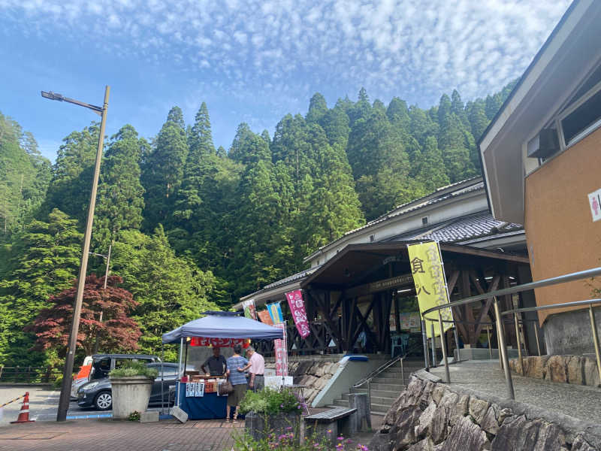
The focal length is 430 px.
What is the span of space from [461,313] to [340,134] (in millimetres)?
48756

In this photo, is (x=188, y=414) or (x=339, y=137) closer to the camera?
(x=188, y=414)

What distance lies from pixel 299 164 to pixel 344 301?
3406cm

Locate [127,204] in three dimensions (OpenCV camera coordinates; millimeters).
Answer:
(-17839, -2206, 44531)

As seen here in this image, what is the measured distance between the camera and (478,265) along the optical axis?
11.4 metres

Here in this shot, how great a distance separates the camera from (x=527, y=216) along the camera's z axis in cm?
824

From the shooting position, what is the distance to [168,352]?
31.3m

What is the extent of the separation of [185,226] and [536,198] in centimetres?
4441

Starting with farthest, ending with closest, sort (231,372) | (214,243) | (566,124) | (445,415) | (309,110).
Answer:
(309,110) > (214,243) > (231,372) > (566,124) > (445,415)

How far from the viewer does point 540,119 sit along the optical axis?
6.65 m

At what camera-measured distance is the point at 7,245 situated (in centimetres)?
4097

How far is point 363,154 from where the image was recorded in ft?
158

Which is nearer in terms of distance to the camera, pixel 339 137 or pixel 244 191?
pixel 244 191

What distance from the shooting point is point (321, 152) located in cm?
4744

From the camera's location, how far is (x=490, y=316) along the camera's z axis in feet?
39.5

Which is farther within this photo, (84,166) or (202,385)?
(84,166)

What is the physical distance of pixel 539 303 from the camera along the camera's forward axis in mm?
7738

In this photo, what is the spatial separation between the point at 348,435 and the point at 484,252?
580 centimetres

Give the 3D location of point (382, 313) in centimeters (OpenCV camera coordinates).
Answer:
(283, 304, 1503)

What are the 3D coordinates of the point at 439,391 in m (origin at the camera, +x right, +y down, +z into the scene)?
(1.51, 1.82, 4.72)

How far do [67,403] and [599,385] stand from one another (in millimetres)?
10585

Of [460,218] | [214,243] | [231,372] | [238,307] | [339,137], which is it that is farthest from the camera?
[339,137]

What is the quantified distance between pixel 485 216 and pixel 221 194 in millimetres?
38366
